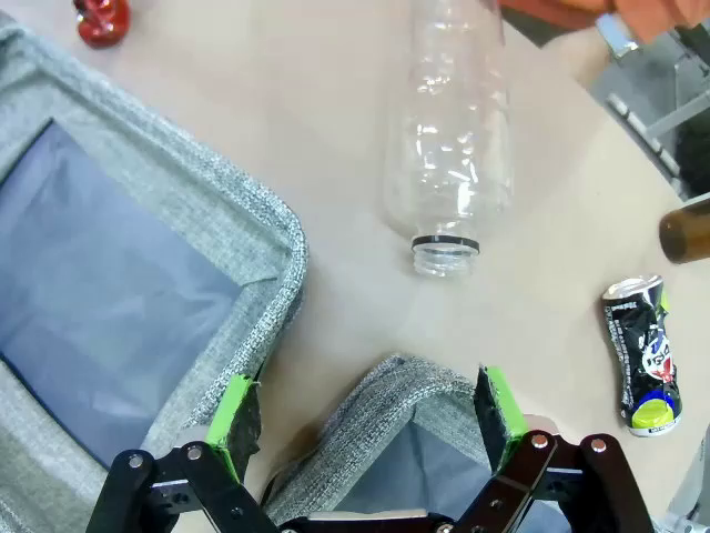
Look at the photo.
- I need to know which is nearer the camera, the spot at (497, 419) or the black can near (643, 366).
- the spot at (497, 419)
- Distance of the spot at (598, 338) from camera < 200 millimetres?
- no
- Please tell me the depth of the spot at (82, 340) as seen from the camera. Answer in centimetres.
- 22.6 centimetres
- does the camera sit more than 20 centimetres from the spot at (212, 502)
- no
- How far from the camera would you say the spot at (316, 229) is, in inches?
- 10.6 inches
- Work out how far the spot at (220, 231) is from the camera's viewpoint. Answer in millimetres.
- 240 millimetres
